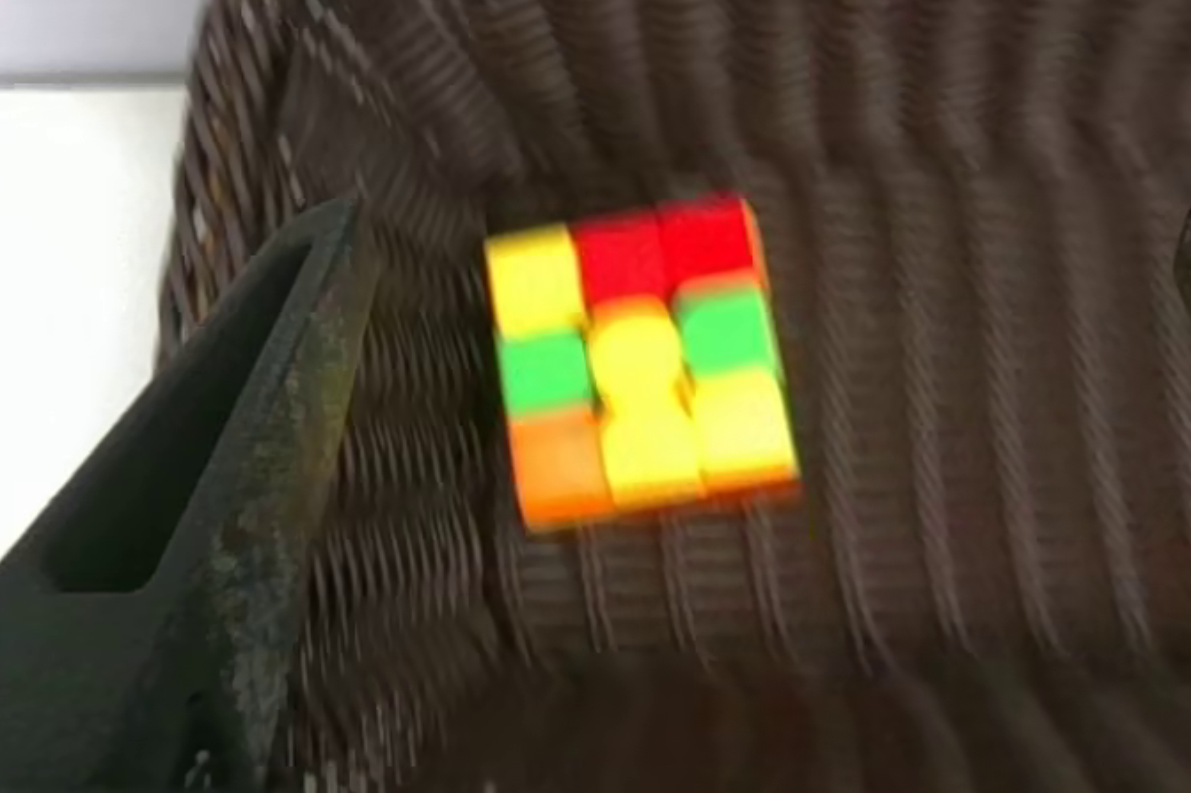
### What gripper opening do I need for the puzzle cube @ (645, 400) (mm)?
56

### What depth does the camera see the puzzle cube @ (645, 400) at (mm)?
230

